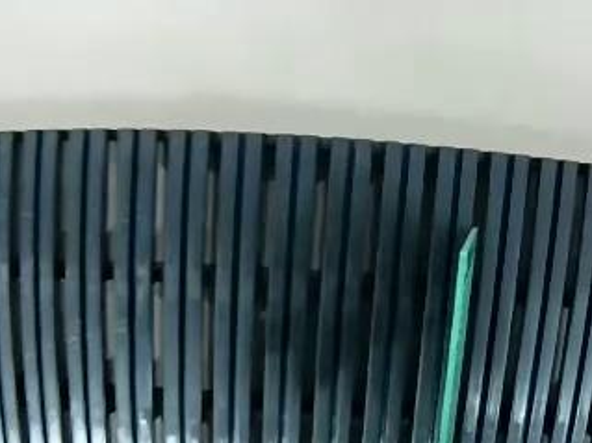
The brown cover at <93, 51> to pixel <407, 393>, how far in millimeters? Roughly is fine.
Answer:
not in the image
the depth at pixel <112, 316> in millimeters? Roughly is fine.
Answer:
about 204 mm
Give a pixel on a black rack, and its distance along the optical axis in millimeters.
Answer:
<71, 330>, 202 mm
